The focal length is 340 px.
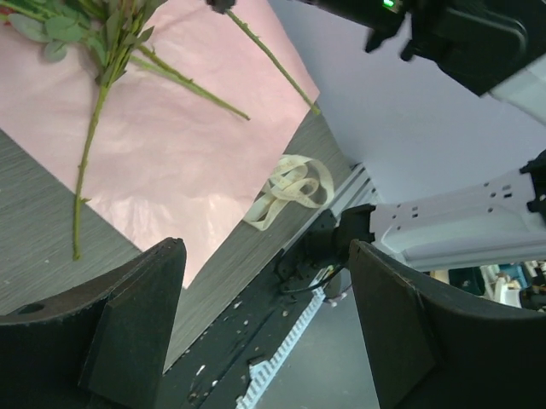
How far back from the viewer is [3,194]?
1.016 feet

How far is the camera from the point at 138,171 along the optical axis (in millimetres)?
406

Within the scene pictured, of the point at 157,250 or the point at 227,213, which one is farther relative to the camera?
the point at 227,213

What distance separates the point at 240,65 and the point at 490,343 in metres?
0.61

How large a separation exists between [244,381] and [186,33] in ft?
1.69

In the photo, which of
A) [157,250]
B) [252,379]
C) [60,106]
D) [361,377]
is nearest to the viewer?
[157,250]

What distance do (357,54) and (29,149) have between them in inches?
23.93

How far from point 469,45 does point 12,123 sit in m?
0.40

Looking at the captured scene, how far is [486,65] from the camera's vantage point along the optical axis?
0.20m

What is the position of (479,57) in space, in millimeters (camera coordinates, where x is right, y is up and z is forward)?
(119, 86, 192)

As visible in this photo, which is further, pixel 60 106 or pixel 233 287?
pixel 233 287

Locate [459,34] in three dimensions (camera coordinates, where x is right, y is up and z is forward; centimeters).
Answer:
(10.2, 9.5, 18.3)

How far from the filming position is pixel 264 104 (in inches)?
24.02

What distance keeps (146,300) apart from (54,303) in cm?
2.9

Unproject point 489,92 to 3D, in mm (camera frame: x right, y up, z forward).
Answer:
(146, 77, 225)

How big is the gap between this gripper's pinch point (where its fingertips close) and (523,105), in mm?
220

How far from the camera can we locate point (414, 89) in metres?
0.67

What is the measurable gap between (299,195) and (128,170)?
0.985 feet

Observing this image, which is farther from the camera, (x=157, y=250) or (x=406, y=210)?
(x=406, y=210)

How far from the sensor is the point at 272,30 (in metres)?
0.69

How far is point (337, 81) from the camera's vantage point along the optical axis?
739 mm

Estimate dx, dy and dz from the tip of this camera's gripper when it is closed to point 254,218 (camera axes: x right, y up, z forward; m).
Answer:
(-0.027, -0.001, 0.374)

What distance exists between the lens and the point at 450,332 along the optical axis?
67 millimetres

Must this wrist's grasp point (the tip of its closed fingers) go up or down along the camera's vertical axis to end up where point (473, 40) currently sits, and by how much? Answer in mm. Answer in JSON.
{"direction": "up", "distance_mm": 110}

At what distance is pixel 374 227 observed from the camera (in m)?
0.47

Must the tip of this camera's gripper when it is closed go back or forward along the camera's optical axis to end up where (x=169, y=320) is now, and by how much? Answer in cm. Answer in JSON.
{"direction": "back", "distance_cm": 2.3}

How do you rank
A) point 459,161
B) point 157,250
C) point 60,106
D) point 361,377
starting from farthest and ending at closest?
point 459,161
point 361,377
point 60,106
point 157,250
